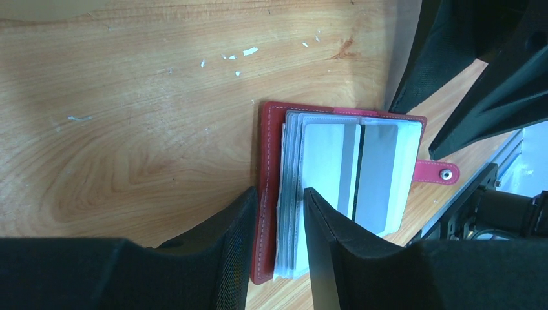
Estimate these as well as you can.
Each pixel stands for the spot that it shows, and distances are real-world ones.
| point-to-point distance the point at <340, 66>–the point at <524, 143> | 64.0 cm |
| direct distance the point at <335, 159>–the point at <530, 77> | 11.4 cm |
| the point at <72, 88> distance from the point at <86, 233> | 5.4 cm |
| the point at <86, 233> camera range | 10.5 cm |
| estimated depth of the point at <340, 66> | 18.1 cm |
| depth at the point at <530, 77> | 15.1 cm |
